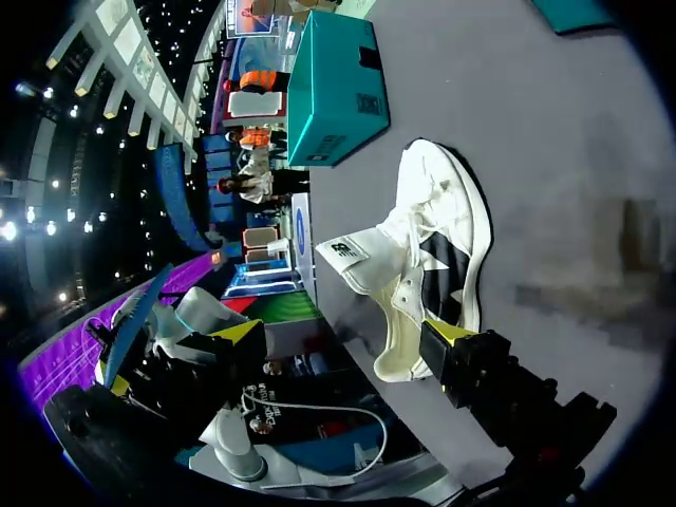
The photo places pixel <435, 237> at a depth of 21.1 centimeters.
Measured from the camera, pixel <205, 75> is 520.9 centimeters away.
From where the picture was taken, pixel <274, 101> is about 610.5 centimeters away.
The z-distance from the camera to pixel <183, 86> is 459.1 centimeters.
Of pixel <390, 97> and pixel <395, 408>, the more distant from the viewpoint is pixel <395, 408>.
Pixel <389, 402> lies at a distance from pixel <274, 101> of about 795.1 centimeters.
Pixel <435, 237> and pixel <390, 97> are 28.6 centimeters apart.
